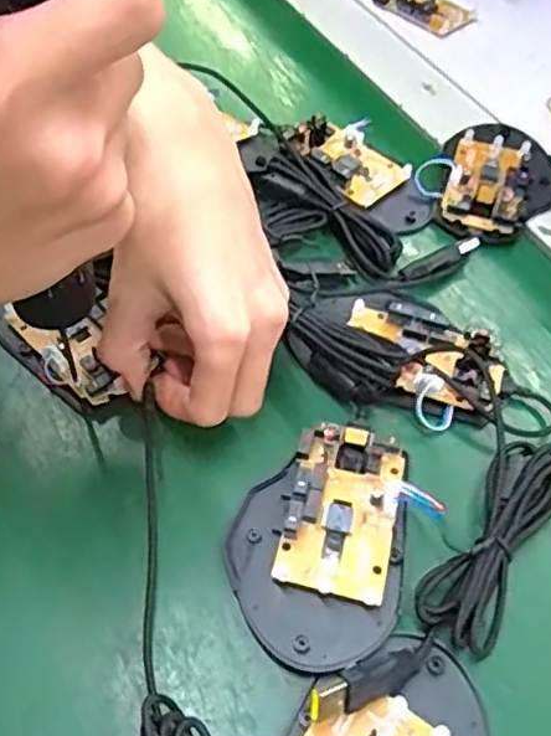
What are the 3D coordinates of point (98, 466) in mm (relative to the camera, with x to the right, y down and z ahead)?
(-83, 46, 340)

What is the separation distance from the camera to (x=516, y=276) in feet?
1.393

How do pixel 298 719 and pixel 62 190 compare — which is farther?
pixel 298 719

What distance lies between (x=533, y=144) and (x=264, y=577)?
0.325 meters

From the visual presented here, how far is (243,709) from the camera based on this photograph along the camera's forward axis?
27.9cm

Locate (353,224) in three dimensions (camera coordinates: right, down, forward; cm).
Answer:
(4.3, -8.1, 42.1)

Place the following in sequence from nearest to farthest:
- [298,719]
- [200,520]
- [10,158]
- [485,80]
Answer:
[10,158] → [298,719] → [200,520] → [485,80]

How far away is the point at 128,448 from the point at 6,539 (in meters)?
0.068

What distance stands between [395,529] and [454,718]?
7.3 cm

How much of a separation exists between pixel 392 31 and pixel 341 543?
0.416 metres

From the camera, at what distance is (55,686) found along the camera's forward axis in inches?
11.44

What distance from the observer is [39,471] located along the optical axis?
0.342 meters

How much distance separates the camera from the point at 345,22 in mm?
570

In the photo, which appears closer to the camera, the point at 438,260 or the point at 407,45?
the point at 438,260

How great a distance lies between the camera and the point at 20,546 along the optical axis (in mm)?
324

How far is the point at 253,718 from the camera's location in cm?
27.7

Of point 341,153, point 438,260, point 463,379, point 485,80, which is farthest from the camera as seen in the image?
point 485,80

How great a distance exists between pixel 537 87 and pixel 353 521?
1.211 ft

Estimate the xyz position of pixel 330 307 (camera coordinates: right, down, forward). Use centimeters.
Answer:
(2.9, -3.3, 40.3)

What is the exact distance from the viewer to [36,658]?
297 millimetres

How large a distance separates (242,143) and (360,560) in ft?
0.907

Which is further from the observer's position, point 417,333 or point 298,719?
point 417,333

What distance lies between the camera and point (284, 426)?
351 millimetres
